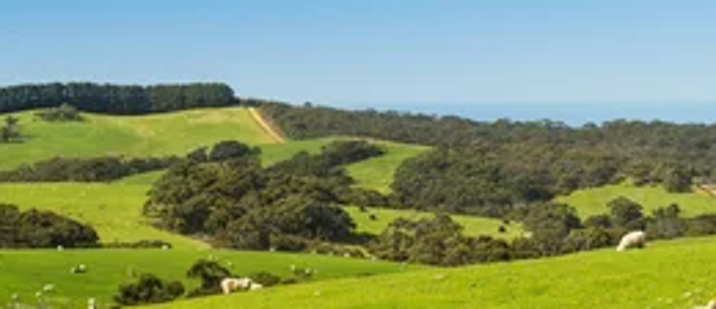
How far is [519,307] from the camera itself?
5054 cm

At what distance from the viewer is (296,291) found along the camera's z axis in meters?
61.3

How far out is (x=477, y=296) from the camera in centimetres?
5364

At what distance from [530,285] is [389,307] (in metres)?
5.85

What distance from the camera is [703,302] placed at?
47.9m

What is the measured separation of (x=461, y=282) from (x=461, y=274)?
88.0 inches

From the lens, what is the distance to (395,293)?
55954 millimetres

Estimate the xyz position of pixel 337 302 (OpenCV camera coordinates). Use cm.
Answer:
(-85, 611, 5573)

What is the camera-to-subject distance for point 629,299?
49.7 meters

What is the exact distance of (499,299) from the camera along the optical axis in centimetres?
5263

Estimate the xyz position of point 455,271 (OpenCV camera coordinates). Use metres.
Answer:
(4.46, 5.34, 61.01)

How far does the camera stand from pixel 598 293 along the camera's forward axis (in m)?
51.0

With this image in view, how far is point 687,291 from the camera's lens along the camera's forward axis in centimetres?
4974

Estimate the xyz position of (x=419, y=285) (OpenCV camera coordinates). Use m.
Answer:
(2.66, 5.61, 57.44)
